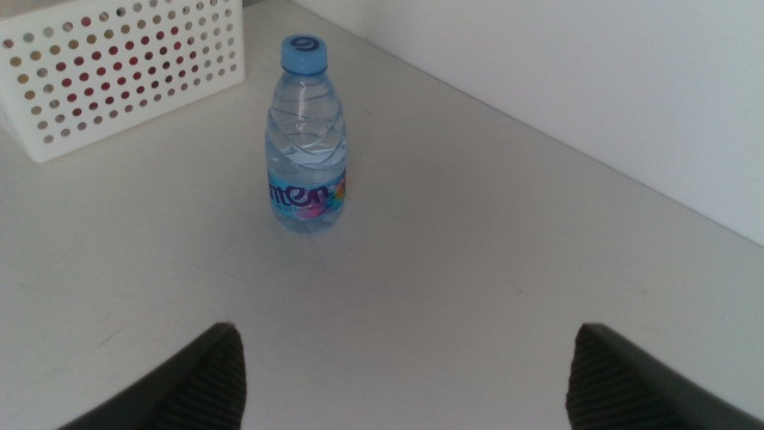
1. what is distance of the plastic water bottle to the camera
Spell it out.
Forty centimetres
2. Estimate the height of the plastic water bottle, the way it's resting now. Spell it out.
Sixteen centimetres
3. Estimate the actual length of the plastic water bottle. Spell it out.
Sixteen centimetres
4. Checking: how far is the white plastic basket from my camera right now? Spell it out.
Forty-seven centimetres
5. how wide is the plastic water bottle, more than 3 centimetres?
Yes
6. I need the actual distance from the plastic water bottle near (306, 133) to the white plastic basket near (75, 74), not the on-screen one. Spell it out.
Twenty-three centimetres
